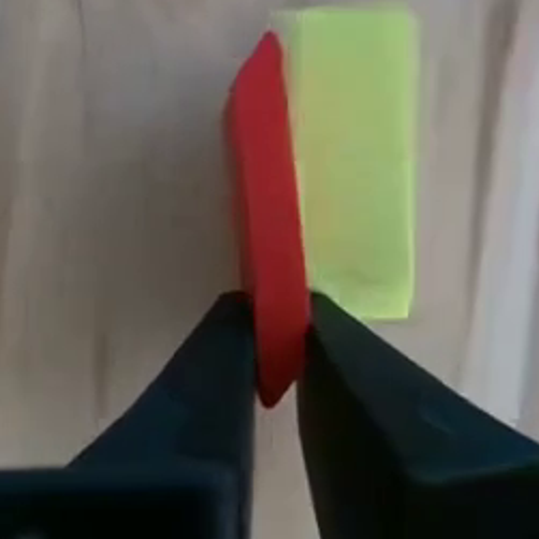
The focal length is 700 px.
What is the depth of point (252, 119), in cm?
9.6
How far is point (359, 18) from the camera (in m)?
0.108
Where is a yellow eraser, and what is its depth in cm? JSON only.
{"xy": [353, 46], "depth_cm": 10.7}
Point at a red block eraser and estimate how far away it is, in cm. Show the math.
Pixel: (256, 108)
Edges: (251, 54), (286, 389)
Size in the image = sqrt((286 - 251)^2 + (389 - 54)^2) = 337 px
Physical size: about 4.6 cm
Depth = focal length * physical size / size in the image = 700 * 4.6 / 337 = 9.6 cm
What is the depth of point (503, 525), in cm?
4.3
